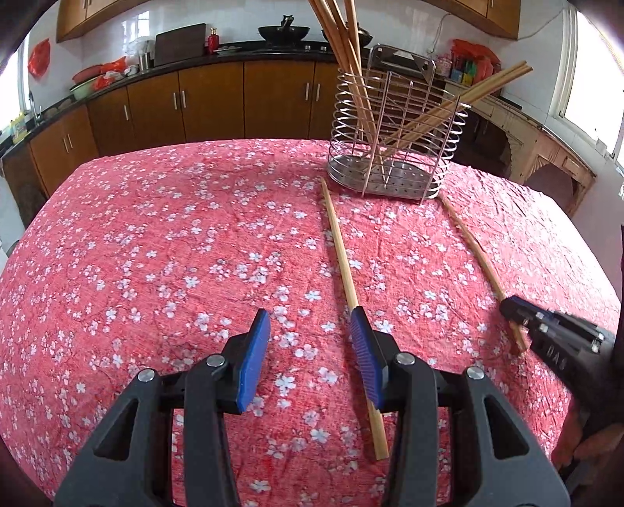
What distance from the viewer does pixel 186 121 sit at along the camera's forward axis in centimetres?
111.4

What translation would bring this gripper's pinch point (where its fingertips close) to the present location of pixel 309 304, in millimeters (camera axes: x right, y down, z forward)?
(-1, 0, 31)

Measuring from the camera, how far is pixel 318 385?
125 millimetres

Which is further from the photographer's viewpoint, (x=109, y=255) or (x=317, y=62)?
(x=317, y=62)

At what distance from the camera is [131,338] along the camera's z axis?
0.124 meters

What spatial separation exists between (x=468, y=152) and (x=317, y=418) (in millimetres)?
1358

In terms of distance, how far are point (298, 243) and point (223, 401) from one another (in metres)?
0.148

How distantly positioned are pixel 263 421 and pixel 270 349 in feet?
0.149

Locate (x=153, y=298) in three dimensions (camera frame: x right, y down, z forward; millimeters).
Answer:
(-116, 33, 148)

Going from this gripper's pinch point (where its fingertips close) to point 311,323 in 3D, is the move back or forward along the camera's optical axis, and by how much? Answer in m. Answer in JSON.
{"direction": "forward", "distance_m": 0.021}

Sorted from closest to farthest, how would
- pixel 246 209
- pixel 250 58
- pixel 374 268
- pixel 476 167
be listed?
pixel 374 268, pixel 246 209, pixel 250 58, pixel 476 167

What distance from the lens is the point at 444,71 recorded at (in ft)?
4.131

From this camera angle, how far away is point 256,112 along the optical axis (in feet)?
3.780

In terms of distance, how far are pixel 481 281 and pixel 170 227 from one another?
300 mm

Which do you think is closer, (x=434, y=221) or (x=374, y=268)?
(x=374, y=268)

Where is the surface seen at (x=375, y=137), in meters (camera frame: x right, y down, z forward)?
(0.065, -0.117, 0.217)

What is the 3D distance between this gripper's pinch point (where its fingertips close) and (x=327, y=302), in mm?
36

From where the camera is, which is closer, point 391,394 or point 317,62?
point 391,394

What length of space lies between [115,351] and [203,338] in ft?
0.235

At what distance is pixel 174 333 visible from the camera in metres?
0.134

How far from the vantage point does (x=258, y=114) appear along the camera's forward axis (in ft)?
3.804

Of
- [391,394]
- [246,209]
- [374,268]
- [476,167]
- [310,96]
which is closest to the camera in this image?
[391,394]

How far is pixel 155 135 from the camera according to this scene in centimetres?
113.0

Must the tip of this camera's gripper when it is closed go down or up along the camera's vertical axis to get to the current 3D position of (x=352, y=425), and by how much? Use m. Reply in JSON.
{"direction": "down", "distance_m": 0.062}

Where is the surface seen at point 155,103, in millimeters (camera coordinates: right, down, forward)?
(-907, -873, 971)

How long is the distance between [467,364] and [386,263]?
0.106 meters

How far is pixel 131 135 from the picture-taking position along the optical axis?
108.2cm
